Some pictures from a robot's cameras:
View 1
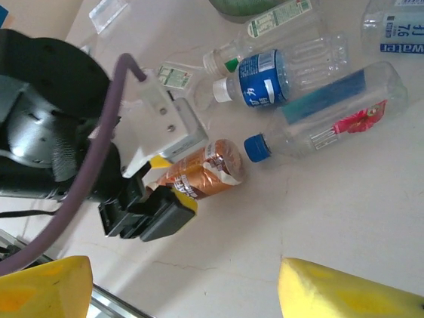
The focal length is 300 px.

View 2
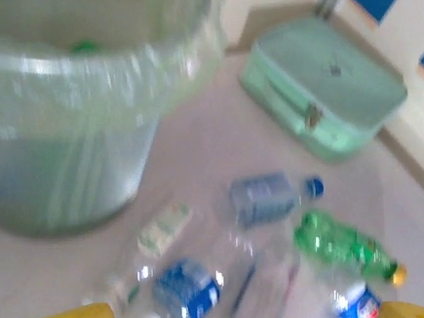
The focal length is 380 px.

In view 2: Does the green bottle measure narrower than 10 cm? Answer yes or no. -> Yes
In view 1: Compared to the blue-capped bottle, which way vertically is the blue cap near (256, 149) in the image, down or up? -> Down
